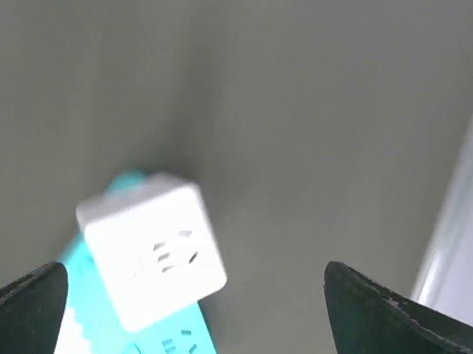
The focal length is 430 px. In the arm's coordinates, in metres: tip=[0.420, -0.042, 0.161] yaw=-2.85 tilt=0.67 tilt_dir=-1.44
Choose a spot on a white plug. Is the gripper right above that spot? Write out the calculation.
White plug: at (149, 235)
Going straight down, the gripper lands at: (181, 227)
Error right in the picture: about -0.016 m
Error up in the picture: about -0.002 m
Picture right, in the arm's axes = (cos(yaw), sin(yaw)) = (cos(-2.85), sin(-2.85)) = (-0.958, -0.287)
Picture up, in the arm's axes = (-sin(yaw), cos(yaw)) = (0.287, -0.958)
Move = error right * picture right + error up * picture up = -0.016 * (-0.958, -0.287) + (-0.002) * (0.287, -0.958) = (0.015, 0.007) m
Goal = tip + move = (0.420, -0.042) + (0.015, 0.007) = (0.435, -0.035) m
Length of the move = sqrt(0.015^2 + 0.007^2) = 0.017 m
Lined up (within 0.02 m)? 0.017 < 0.02, so yes
